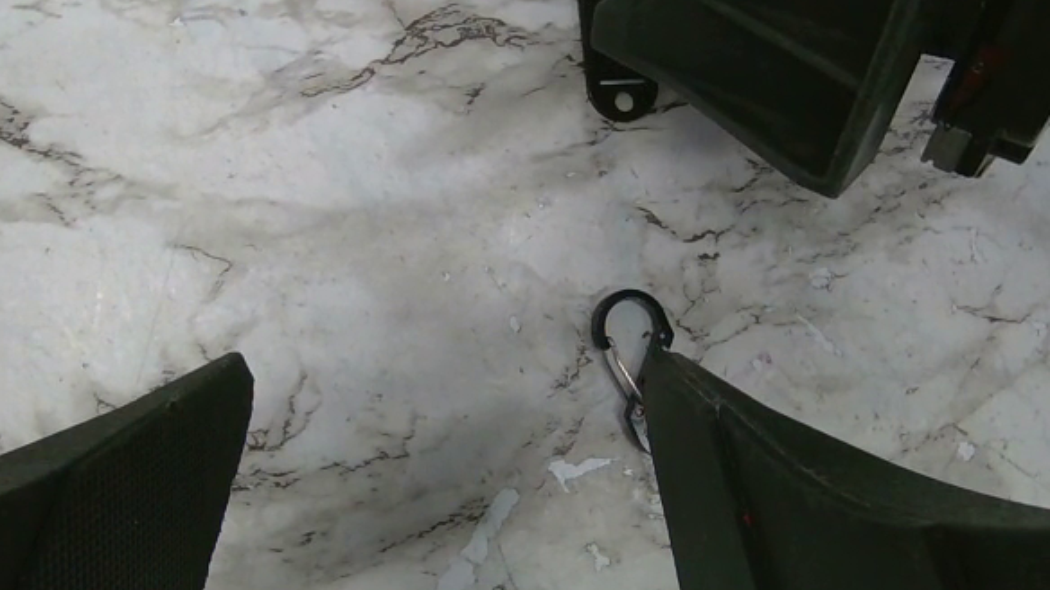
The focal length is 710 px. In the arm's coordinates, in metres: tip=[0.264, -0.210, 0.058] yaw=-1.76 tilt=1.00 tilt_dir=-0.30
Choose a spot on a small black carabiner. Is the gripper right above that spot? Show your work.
Small black carabiner: at (628, 384)
Where the gripper would land: (424, 368)
Error right in the picture ≈ 0.057 m
Error up in the picture ≈ -0.005 m
Picture right, in the arm's axes = (cos(yaw), sin(yaw)) = (cos(-1.76), sin(-1.76)) = (-0.188, -0.982)
Picture up, in the arm's axes = (-sin(yaw), cos(yaw)) = (0.982, -0.188)
Move = error right × picture right + error up × picture up = 0.057 × (-0.188, -0.982) + (-0.005) × (0.982, -0.188) = (-0.016, -0.055) m
Target = tip + move = (0.264, -0.210) + (-0.016, -0.055) = (0.248, -0.265) m
Distance to move = √((-0.016)² + (-0.055)²) = 0.057 m
Lined up (within 0.02 m)? 0.057 ≥ 0.02, so no
